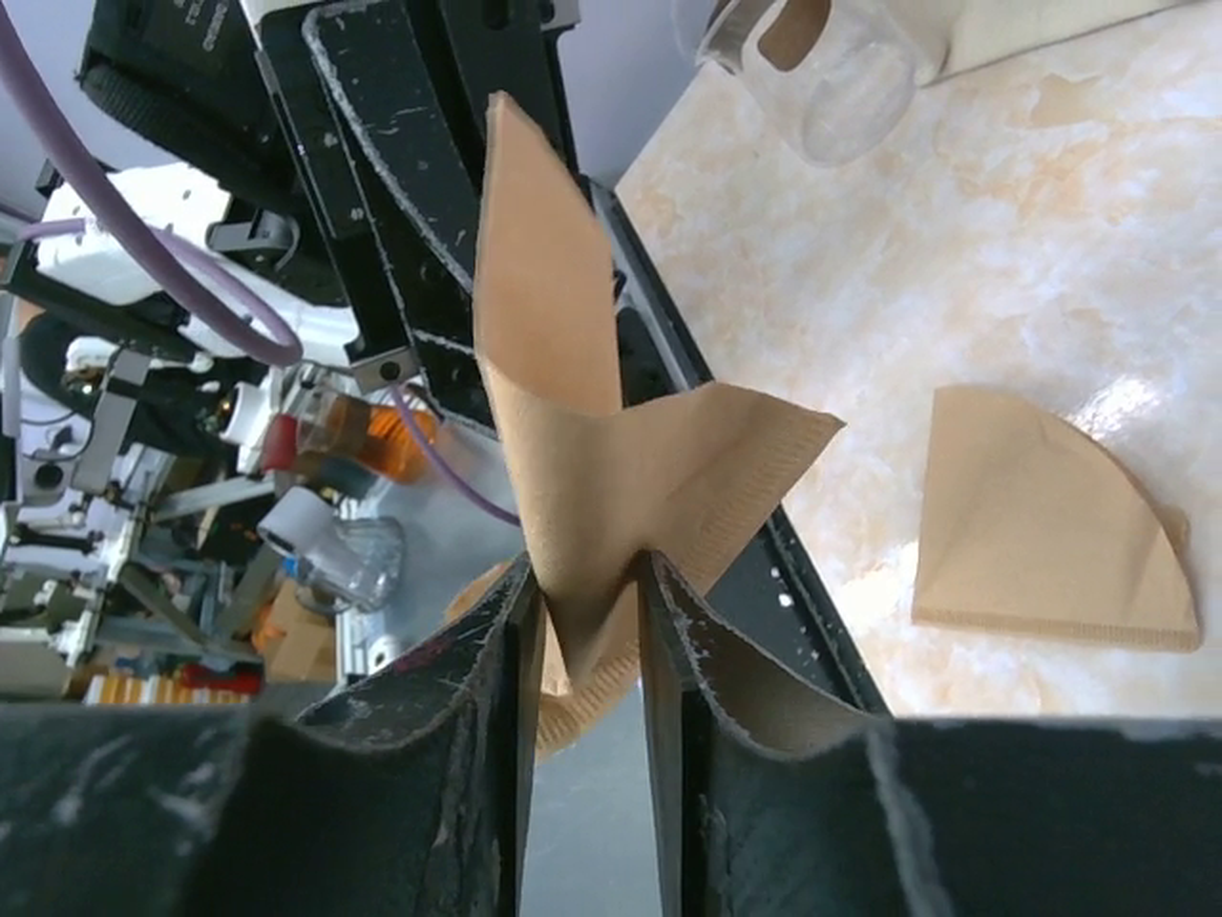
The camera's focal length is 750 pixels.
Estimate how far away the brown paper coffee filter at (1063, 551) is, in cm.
31.2
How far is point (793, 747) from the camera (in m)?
0.061
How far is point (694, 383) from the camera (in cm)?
53.9
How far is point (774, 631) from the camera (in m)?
0.421
